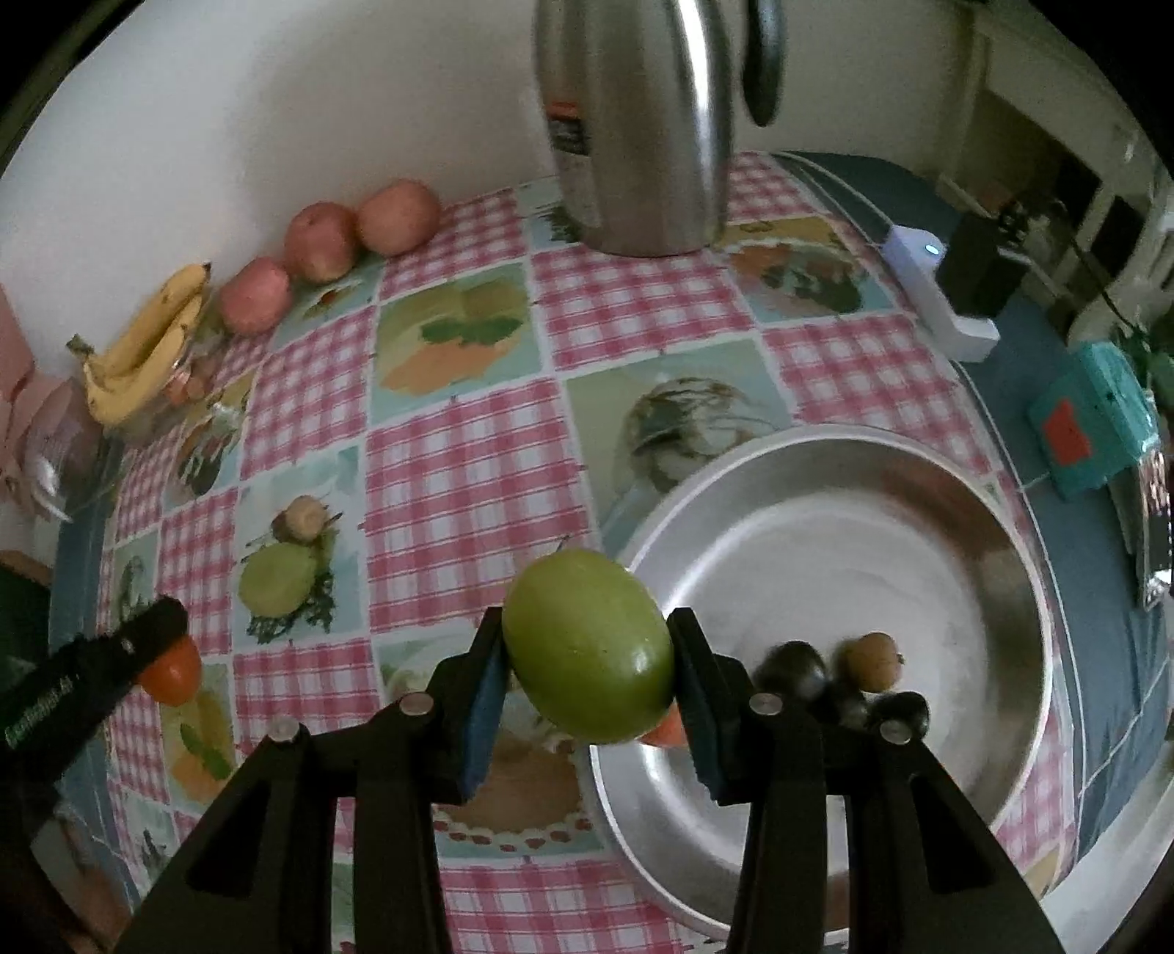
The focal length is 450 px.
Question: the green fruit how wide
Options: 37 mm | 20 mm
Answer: 37 mm

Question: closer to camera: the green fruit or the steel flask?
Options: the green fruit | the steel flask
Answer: the green fruit

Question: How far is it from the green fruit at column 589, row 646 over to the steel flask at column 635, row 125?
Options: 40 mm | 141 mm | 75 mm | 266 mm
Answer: 266 mm

